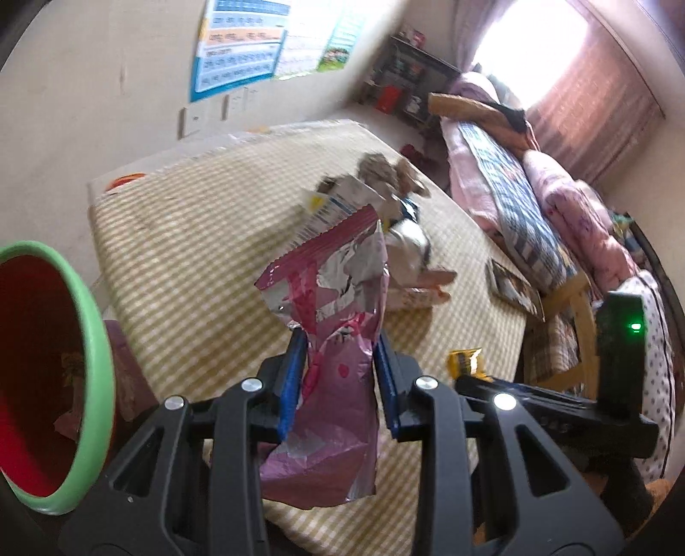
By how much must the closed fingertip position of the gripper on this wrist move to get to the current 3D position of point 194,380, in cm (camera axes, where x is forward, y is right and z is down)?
(3.1, -10.8, 4.9)

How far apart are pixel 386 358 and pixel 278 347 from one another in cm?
13.3

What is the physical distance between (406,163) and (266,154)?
19.7cm

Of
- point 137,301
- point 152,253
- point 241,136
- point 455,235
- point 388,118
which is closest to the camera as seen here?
point 137,301

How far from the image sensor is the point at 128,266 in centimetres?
18.4

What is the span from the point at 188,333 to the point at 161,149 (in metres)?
0.55

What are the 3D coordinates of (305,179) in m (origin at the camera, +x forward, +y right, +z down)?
(0.343, -0.047, -0.122)

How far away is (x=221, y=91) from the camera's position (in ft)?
1.80

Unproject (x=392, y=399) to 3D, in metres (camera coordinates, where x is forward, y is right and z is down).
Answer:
(0.075, 0.016, 0.041)

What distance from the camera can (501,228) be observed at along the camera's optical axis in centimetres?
45.8

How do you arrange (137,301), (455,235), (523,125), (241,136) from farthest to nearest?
(523,125) → (455,235) → (241,136) → (137,301)

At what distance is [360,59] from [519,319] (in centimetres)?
187.6

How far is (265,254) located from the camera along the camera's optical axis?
25.1 cm

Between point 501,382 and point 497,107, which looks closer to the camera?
point 501,382

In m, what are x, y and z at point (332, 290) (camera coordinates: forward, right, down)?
(0.119, -0.004, 0.010)

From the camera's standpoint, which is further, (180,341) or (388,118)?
(388,118)

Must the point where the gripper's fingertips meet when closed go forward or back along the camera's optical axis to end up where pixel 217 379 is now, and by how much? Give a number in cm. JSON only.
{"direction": "forward", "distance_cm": 4.0}

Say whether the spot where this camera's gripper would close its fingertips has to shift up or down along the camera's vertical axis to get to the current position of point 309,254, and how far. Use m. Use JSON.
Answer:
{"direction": "up", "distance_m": 0.042}

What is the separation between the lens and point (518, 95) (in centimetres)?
172.1

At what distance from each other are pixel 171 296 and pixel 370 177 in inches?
8.97

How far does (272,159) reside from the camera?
0.34 meters

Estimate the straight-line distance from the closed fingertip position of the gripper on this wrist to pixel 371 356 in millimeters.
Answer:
32

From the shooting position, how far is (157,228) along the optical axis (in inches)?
8.53

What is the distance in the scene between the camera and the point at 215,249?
0.23m

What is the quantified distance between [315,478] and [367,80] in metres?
2.46

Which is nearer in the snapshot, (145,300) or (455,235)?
(145,300)

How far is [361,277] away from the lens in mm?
117
